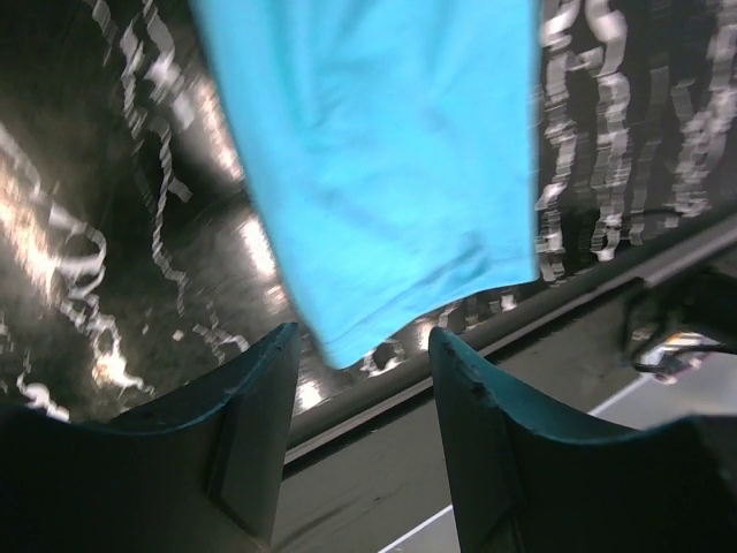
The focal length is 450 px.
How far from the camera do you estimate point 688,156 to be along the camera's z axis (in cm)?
37.0

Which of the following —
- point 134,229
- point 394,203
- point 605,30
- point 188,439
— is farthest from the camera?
point 605,30

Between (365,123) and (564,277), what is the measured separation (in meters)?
0.214

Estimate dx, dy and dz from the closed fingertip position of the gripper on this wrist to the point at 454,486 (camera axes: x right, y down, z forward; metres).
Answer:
(0.023, 0.032, -0.037)

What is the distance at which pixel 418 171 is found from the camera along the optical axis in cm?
24.5

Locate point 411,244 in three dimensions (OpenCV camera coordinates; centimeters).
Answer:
(2.4, -2.1, 25.8)

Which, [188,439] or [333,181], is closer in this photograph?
[188,439]

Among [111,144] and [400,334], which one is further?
[400,334]

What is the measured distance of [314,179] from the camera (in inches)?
8.56

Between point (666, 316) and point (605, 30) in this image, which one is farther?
point (666, 316)

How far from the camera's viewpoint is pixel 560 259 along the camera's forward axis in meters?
0.339

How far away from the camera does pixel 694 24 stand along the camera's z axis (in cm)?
31.8

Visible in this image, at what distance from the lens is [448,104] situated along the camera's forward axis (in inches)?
9.43

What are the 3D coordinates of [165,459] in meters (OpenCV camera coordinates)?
(-0.025, 0.022, 0.055)

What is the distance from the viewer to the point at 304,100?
0.202 meters

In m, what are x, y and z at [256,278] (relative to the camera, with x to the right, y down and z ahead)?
(-0.058, -0.001, 0.230)

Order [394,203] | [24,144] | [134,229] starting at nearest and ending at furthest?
[24,144], [134,229], [394,203]

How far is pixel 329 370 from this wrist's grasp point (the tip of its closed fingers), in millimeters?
131

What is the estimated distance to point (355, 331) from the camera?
0.815 ft

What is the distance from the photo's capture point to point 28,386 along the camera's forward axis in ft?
0.647

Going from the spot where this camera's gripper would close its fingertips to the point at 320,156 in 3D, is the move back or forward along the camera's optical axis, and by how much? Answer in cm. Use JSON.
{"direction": "forward", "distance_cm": 6.6}

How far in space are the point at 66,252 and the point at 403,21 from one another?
0.599 ft

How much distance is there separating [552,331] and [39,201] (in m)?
0.345

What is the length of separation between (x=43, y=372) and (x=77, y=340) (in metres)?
0.020

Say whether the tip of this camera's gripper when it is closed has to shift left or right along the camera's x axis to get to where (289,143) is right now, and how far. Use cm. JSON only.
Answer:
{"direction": "left", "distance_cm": 3.5}

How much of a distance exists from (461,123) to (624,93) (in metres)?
0.147

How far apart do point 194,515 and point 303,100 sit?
0.587ft
